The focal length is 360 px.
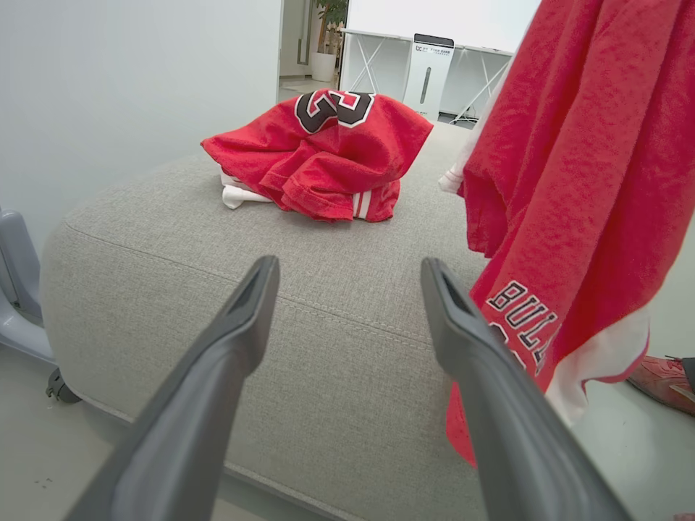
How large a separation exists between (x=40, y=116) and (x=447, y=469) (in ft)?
2.317

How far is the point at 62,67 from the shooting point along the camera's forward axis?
0.516 m

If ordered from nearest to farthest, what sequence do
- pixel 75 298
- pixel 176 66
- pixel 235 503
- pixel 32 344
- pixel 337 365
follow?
pixel 337 365 < pixel 75 298 < pixel 235 503 < pixel 32 344 < pixel 176 66

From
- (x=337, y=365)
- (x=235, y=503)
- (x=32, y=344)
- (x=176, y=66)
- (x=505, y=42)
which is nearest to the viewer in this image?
(x=337, y=365)

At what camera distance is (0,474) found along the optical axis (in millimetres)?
403

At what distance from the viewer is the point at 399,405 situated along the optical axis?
27.1 cm

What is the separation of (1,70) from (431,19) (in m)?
3.366

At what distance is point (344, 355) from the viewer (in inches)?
10.87

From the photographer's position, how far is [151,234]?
0.325 metres

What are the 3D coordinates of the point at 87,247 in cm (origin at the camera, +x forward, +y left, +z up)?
(32.9, 25.0, 1.3)

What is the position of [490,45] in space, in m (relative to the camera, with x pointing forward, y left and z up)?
(2.867, -1.189, 1.783)

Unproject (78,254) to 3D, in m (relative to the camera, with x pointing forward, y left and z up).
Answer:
(0.329, 0.259, 0.006)

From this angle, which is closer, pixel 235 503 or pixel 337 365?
pixel 337 365

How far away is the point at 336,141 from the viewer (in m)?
0.339

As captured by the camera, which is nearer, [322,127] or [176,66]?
[322,127]

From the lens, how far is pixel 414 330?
0.277 meters

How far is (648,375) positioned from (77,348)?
2.978 ft

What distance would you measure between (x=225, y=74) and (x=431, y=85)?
2325 mm

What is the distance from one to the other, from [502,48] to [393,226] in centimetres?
322.7

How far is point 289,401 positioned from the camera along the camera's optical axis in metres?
0.290

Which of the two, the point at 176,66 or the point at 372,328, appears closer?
the point at 372,328

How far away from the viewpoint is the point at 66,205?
58.6 centimetres

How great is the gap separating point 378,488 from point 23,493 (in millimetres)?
428
